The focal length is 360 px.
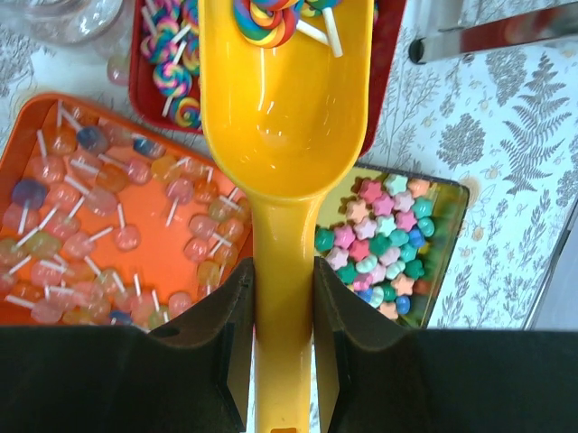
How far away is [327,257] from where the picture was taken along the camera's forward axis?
356mm

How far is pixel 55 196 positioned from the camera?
274mm

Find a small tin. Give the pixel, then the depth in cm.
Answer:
[406, 244], 37.5 cm

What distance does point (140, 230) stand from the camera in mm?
304

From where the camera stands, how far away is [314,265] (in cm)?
13.1

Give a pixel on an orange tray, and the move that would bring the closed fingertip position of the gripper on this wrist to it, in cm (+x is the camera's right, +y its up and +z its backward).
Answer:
(27, 117), offset (-16.7, 8.5, -7.6)

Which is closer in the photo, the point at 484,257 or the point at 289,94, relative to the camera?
the point at 289,94

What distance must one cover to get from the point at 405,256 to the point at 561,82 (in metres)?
0.272

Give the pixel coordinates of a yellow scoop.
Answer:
(284, 135)

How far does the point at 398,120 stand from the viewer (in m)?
0.352

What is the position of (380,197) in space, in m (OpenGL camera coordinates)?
(0.090, 0.023, -0.350)

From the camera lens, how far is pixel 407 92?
347mm

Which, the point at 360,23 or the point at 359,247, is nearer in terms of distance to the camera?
the point at 360,23

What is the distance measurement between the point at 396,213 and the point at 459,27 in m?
0.174

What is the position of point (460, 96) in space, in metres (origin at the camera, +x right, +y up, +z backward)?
(0.177, 0.129, -0.365)

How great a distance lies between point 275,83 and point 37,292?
0.912ft

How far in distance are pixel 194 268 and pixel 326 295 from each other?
9.72 inches

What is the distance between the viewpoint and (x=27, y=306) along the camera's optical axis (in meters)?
0.288

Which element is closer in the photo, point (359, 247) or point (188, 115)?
point (188, 115)

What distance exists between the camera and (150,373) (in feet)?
0.134
